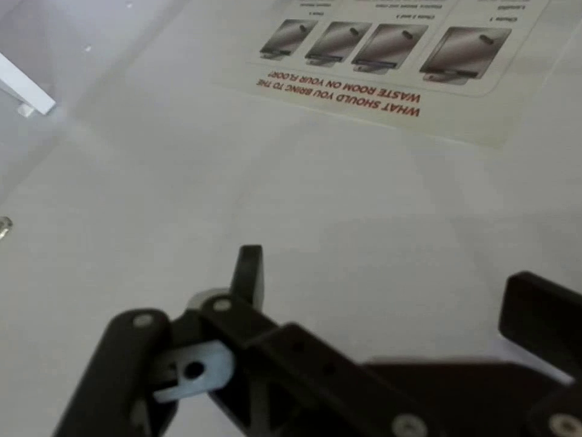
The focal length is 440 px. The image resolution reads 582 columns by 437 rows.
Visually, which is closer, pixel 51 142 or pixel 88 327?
pixel 88 327

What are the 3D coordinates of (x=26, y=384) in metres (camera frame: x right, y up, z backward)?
(-0.152, -0.095, -0.259)

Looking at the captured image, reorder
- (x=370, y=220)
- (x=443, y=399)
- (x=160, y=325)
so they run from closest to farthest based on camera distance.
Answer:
(x=443, y=399) < (x=160, y=325) < (x=370, y=220)

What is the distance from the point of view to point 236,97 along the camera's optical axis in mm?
315

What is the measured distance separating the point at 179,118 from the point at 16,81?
7.20 inches

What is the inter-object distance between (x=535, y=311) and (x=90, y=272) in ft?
0.83

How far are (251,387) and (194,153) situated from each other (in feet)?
0.75

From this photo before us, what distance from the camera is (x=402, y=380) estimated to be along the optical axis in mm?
91

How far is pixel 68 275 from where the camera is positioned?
0.29 m

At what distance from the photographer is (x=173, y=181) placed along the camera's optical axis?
11.70 inches

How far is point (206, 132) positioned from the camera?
0.31 metres

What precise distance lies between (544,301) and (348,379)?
83 millimetres

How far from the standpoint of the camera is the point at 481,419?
81 mm

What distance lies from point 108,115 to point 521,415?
36.9 centimetres

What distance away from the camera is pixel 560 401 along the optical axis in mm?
74

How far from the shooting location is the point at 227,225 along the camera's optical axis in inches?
10.12

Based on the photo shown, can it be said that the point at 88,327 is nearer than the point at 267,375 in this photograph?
No

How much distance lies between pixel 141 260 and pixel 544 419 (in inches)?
9.46

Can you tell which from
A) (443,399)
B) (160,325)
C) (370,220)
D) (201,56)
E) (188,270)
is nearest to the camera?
(443,399)

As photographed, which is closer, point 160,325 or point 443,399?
point 443,399

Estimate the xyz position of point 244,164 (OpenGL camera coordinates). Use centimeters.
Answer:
(-2.9, 3.4, -27.7)

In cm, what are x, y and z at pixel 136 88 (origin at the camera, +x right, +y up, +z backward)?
(-12.9, 10.8, -37.5)

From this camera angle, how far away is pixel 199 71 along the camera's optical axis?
0.35 metres
